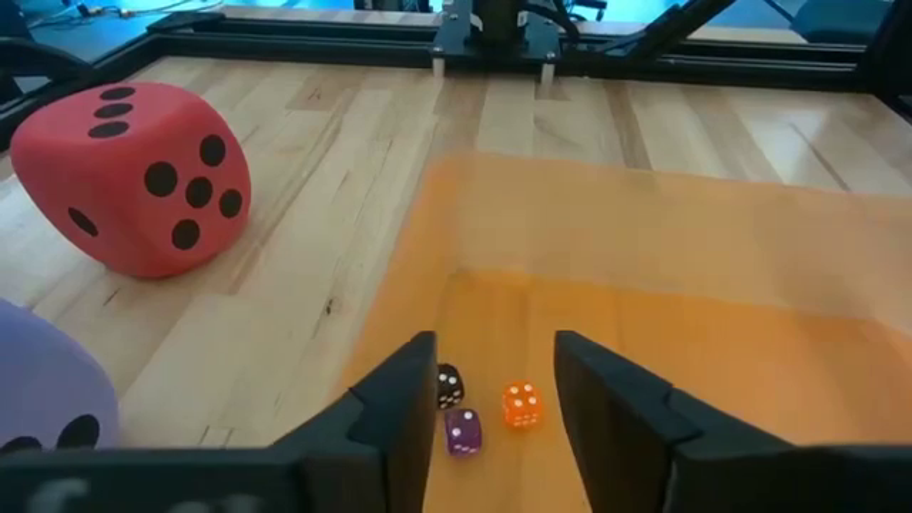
(1) The red die near (131, 163) vs the orange die near (520, 394): which one is larger in actual size?
Solution: The red die.
(2) Consider the red die near (131, 163). Is the tiny purple die near (460, 419) to its right or its left in the image?
Solution: Right.
(3) In the camera's frame, what displacement brings the orange die near (520, 394) to where the tiny purple die near (460, 419) is? Give left/right, up/down and forward/back.
Solution: Left by 1.0 inches, down by 0.3 inches, back by 0.4 inches.
